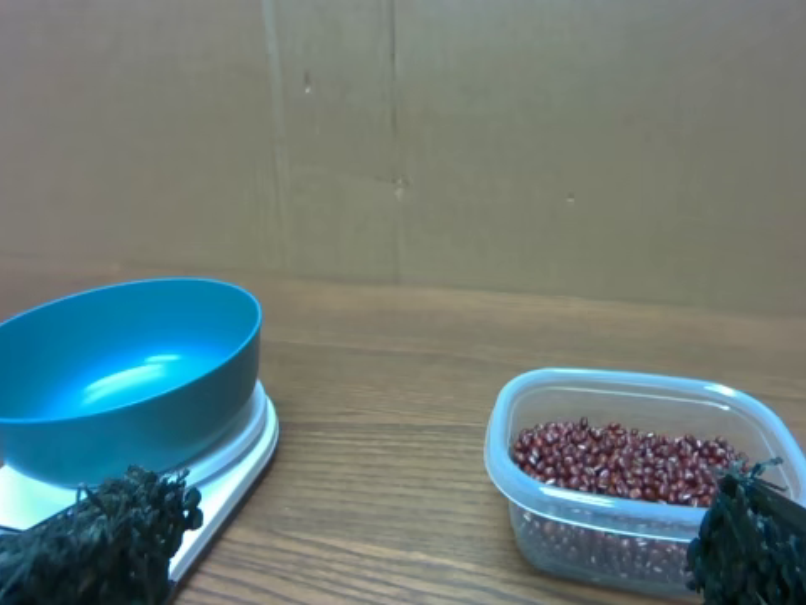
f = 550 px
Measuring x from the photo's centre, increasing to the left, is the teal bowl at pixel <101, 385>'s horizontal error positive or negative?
positive
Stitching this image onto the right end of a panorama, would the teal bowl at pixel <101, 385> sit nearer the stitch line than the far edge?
yes
